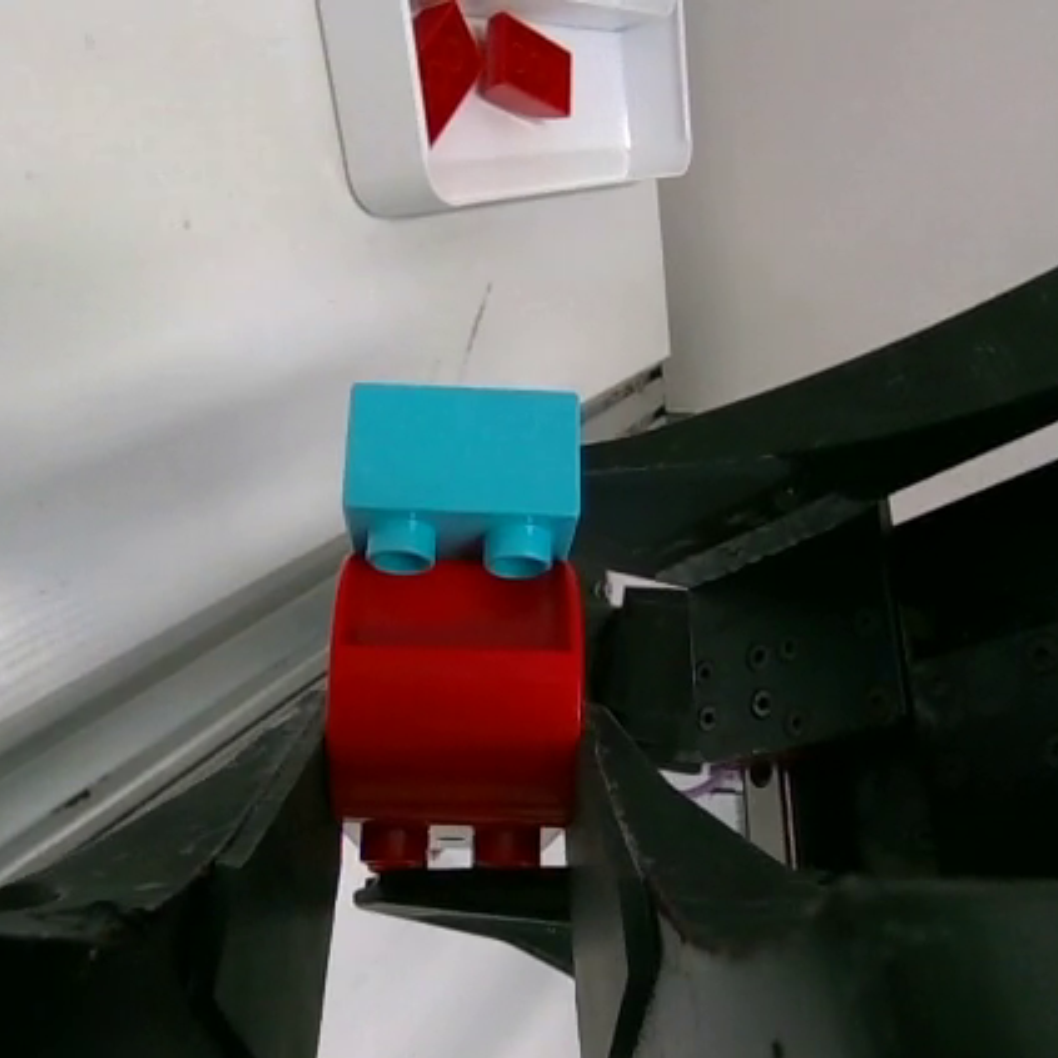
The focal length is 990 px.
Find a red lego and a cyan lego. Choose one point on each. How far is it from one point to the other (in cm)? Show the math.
Red lego: pixel (453, 661), depth ≈ 13.3 cm
Cyan lego: pixel (458, 473), depth ≈ 13.1 cm
Difference in the image plane ≈ 2.5 cm
Depth difference = 13.3 − 13.1 = 0.2 cm
Distance = √(difference in the image plane² + depth difference²) = √(2.5² + 0.2²) = 2.5 cm
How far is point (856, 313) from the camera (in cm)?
66.3
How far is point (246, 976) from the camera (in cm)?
9.2
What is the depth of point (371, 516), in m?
0.132
